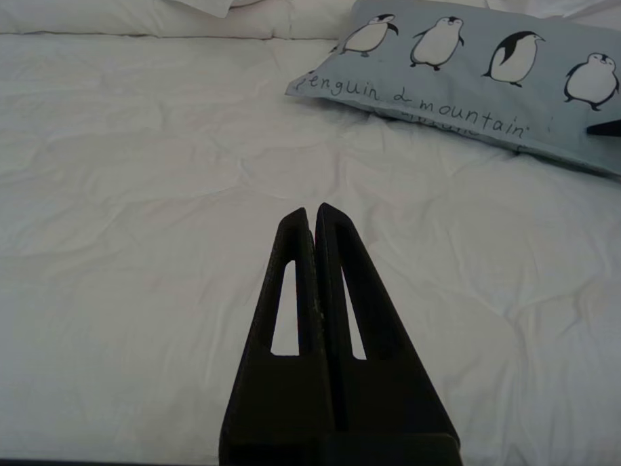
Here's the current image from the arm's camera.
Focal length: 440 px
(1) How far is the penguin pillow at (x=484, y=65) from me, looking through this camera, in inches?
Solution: I'd say 27.6 in.
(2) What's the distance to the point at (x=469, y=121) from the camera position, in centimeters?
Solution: Close to 70.7 cm.
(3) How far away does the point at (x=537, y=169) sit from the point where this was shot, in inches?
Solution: Around 27.5 in.
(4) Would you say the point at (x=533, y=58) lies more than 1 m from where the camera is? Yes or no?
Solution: No.
